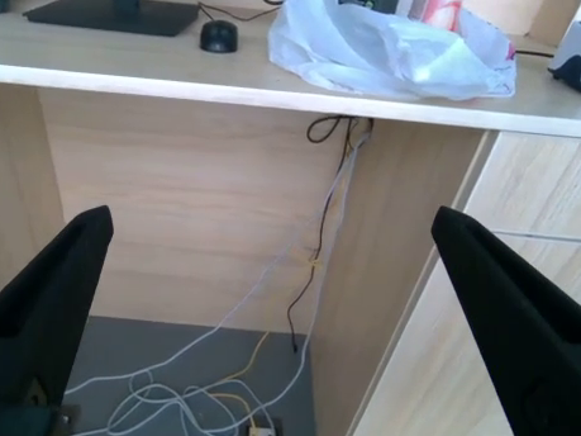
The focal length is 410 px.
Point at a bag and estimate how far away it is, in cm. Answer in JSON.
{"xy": [362, 51], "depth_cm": 40.8}
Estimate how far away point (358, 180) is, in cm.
90.5
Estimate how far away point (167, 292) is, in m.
1.29
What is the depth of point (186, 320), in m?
1.37
